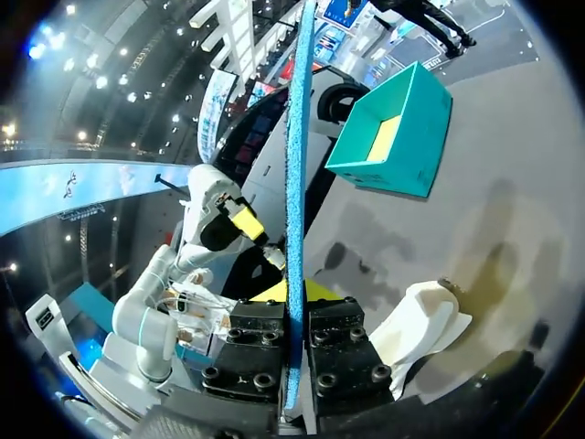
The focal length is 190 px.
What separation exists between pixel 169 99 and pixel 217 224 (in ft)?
22.60

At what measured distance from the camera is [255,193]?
2517 mm

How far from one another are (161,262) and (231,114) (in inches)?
267.91

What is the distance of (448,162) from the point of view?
31.0 centimetres

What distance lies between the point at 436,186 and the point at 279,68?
25.437 feet

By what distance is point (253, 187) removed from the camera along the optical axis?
2.50 meters

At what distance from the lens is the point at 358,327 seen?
0.07 m

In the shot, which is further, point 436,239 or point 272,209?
point 272,209

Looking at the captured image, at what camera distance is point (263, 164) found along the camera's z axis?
2470 millimetres

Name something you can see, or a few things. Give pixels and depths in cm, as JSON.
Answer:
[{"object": "insole", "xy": [295, 182], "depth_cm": 7.5}, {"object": "shoe", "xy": [417, 329], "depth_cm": 16.6}]

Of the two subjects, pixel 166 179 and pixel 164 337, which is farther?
pixel 166 179

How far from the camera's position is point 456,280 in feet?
0.69

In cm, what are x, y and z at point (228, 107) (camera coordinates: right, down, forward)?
(-244.3, -367.8, 590.9)

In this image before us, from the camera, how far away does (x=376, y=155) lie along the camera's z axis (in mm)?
625

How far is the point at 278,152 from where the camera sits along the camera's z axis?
246.8 cm

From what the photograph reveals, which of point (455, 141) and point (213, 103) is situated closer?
point (455, 141)

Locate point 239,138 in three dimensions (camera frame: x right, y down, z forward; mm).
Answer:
(-802, -1005, 2490)

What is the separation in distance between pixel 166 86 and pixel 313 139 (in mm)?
5421
